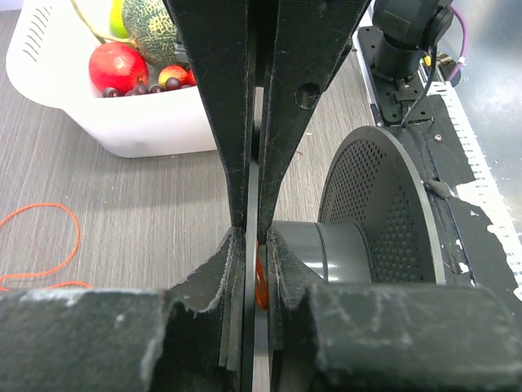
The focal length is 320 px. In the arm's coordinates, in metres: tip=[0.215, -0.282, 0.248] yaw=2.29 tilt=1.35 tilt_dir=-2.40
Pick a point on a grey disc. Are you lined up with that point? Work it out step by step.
Grey disc: pixel (373, 191)
Going straight down, the gripper lands at: (254, 236)
Gap right in the picture ~ 0.060 m
Gap up in the picture ~ 0.025 m
Picture right, in the arm's axes = (cos(yaw), sin(yaw)) = (cos(2.29), sin(2.29)) = (-0.659, 0.752)
Picture up, in the arm's axes = (-sin(yaw), cos(yaw)) = (-0.752, -0.659)
Move = gap right * picture right + gap up * picture up = 0.060 * (-0.659, 0.752) + 0.025 * (-0.752, -0.659) = (-0.058, 0.029) m
Goal = tip + move = (0.215, -0.282) + (-0.058, 0.029) = (0.157, -0.253) m
Length of the move = sqrt((-0.058)**2 + 0.029**2) = 0.065 m
Lined up (within 0.02 m)? 0.065 >= 0.02, so no
